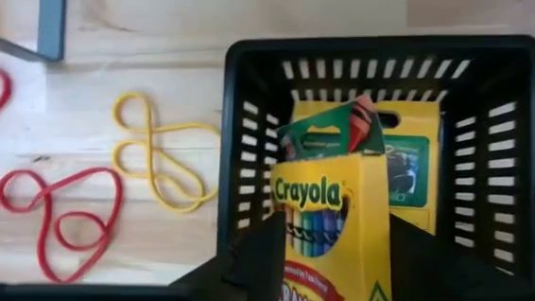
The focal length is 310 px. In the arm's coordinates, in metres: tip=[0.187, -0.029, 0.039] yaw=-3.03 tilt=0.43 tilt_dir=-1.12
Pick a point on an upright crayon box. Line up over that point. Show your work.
Upright crayon box: pixel (330, 246)
Where the gripper would land: (332, 221)
Gap right in the picture ≈ 0.000 m
Gap up in the picture ≈ -0.008 m
Picture right, in the arm's axes = (cos(yaw), sin(yaw)) = (cos(-3.03), sin(-3.03)) = (-0.994, -0.111)
Picture up, in the arm's axes = (-sin(yaw), cos(yaw)) = (0.111, -0.994)
Move = gap right × picture right + gap up × picture up = 0.000 × (-0.994, -0.111) + (-0.008) × (0.111, -0.994) = (-0.001, 0.008) m
Target = tip + move = (0.187, -0.029) + (-0.001, 0.008) = (0.186, -0.021) m
Length of the move = √((-0.001)² + 0.008²) = 0.008 m
Lined up to begin with (within 0.02 m)? 0.008 < 0.02, so yes
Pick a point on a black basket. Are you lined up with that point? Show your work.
Black basket: pixel (240, 161)
Where the gripper would land: (332, 221)
Gap right in the picture ≈ -0.037 m
Gap up in the picture ≈ 0.022 m
Picture right, in the arm's axes = (cos(yaw), sin(yaw)) = (cos(-3.03), sin(-3.03)) = (-0.994, -0.111)
Picture up, in the arm's axes = (-sin(yaw), cos(yaw)) = (0.111, -0.994)
Move = gap right × picture right + gap up × picture up = -0.037 × (-0.994, -0.111) + 0.022 × (0.111, -0.994) = (0.039, -0.018) m
Target = tip + move = (0.187, -0.029) + (0.039, -0.018) = (0.226, -0.047) m
Length of the move = √(0.039² + (-0.018)²) = 0.043 m
Lined up (within 0.02 m)? 0.043 ≥ 0.02, so no
